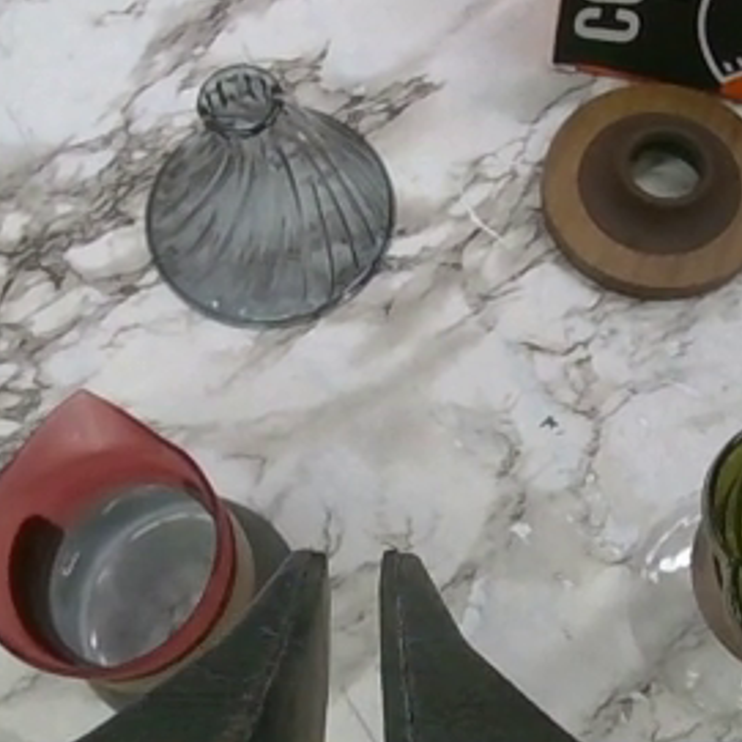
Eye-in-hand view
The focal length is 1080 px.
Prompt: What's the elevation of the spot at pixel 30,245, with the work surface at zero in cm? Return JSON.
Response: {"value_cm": 0.0}

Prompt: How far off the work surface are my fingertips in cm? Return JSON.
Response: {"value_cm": 27.2}

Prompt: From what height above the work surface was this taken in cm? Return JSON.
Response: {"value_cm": 42.0}

